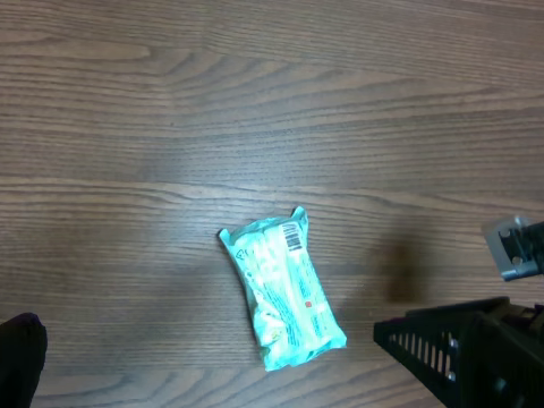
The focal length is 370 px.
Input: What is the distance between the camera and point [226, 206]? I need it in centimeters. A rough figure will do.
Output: 33 centimeters or so.
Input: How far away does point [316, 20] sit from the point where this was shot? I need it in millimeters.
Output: The depth is 368 millimeters.
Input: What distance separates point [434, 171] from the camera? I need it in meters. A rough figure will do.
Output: I'd estimate 0.39 meters.
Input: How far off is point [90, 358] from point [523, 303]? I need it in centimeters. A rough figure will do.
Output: Best guess: 43 centimeters.
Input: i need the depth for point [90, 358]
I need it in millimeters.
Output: It's 291 millimeters away.
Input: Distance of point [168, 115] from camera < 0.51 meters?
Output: Yep.
